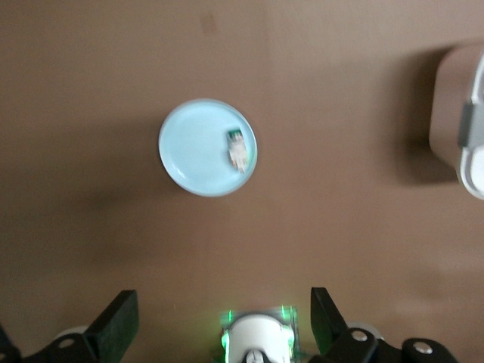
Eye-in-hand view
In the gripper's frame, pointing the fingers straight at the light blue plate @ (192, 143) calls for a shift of 3.6 in to the left and 4.2 in up.
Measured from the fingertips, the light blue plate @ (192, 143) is 17.0 in away.
